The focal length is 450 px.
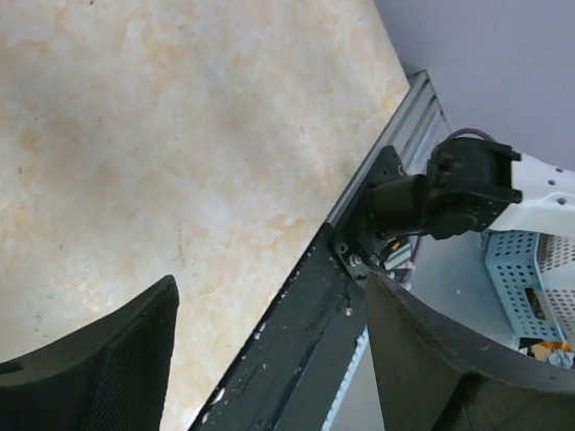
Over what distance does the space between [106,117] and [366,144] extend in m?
0.34

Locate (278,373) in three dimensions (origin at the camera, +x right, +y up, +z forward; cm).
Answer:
(-0.8, -13.4, 37.9)

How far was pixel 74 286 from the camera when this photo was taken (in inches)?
10.38

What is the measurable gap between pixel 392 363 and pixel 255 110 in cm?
32.9

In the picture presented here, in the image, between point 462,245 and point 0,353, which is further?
point 462,245

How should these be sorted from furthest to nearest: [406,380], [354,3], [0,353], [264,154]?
[354,3] → [264,154] → [0,353] → [406,380]

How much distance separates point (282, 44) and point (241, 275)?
0.784 ft

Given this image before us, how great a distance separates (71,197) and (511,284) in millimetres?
737

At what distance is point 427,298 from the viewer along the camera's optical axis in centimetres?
60.8

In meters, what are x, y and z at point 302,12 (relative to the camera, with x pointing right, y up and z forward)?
(0.016, 0.220, 0.493)

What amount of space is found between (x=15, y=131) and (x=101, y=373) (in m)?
0.22

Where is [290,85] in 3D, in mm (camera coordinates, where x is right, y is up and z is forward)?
(3, 130, 455)

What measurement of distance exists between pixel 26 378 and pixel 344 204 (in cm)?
44.1

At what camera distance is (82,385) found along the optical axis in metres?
0.07

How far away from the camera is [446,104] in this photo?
755 mm

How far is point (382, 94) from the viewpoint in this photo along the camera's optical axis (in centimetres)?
60.9

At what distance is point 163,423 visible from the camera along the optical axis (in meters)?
0.29

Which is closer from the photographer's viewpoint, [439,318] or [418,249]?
[439,318]

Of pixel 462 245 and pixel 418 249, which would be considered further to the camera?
pixel 462 245

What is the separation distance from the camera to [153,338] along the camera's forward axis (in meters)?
0.11

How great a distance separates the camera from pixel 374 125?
0.58 meters

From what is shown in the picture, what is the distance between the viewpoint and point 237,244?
369 millimetres

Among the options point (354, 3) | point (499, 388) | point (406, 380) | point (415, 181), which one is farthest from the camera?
point (354, 3)
